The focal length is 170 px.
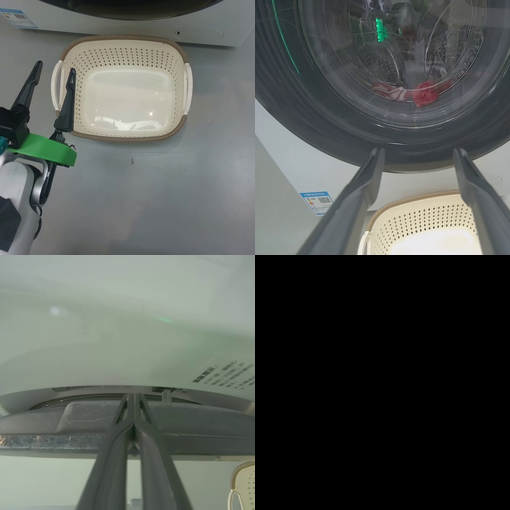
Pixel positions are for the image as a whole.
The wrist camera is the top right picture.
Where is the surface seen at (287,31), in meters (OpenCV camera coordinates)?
(-0.118, -0.121, 0.237)

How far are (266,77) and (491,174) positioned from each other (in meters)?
0.480

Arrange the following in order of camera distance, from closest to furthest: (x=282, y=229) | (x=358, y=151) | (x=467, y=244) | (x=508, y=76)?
(x=508, y=76), (x=358, y=151), (x=467, y=244), (x=282, y=229)

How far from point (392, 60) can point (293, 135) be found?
221 mm

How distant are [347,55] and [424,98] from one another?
160mm

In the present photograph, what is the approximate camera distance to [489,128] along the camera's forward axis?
0.855 ft

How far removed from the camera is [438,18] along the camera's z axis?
0.253m

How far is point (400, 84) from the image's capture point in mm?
340

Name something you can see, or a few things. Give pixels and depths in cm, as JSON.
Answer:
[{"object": "washing machine door", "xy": [284, 106], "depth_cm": 26.6}]

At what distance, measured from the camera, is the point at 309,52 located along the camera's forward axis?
0.866ft

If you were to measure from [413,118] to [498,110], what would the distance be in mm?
152

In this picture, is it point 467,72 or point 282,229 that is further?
point 282,229

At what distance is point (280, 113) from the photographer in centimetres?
27.1

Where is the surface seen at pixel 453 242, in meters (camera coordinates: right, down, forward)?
(0.177, 0.294, 0.408)

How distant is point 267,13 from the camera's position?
0.219 meters

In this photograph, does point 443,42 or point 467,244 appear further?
point 467,244

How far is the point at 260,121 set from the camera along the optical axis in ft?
1.072

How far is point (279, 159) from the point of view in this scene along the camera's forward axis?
0.387 meters
